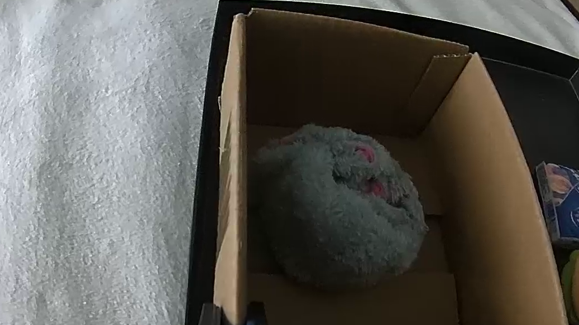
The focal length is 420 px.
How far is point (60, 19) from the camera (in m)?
0.354
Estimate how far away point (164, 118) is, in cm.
29.0
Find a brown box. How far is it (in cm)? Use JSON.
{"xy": [478, 300], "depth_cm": 19.3}
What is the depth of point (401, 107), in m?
0.241
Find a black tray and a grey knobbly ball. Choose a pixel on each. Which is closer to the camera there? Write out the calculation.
Black tray: pixel (562, 122), depth ≈ 30.2 cm
Grey knobbly ball: pixel (339, 210), depth ≈ 18.4 cm
Comparison: 18.4 < 30.2
Answer: grey knobbly ball
